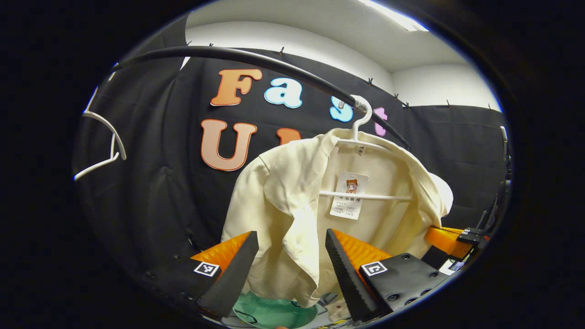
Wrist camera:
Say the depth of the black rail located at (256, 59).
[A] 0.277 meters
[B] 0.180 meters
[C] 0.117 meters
C
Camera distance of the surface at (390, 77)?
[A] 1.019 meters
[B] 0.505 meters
A
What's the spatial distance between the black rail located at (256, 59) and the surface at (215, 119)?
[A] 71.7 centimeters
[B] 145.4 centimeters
A
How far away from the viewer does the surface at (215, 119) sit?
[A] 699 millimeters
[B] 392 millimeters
A
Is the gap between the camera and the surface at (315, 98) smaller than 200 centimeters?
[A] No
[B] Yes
B
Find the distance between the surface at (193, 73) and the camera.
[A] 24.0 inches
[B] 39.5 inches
A
